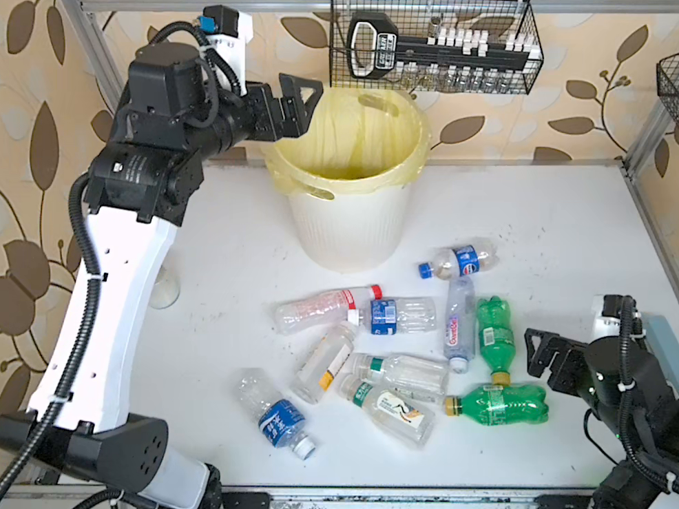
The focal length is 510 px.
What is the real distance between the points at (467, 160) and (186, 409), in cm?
81.7
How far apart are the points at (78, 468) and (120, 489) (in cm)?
5.7
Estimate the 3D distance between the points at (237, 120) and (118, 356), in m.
0.262
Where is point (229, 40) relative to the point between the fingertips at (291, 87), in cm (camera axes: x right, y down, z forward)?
-5.4, -2.6, -10.0
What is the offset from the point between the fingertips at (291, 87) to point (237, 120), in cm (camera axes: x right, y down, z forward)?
-4.4, 6.0, -10.2
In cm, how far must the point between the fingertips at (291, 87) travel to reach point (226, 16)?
13.6
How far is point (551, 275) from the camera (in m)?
1.029
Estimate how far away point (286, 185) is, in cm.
85.1
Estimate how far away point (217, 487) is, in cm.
67.6
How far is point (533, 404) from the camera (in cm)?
80.2
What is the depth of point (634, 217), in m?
1.121
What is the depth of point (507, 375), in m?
0.865
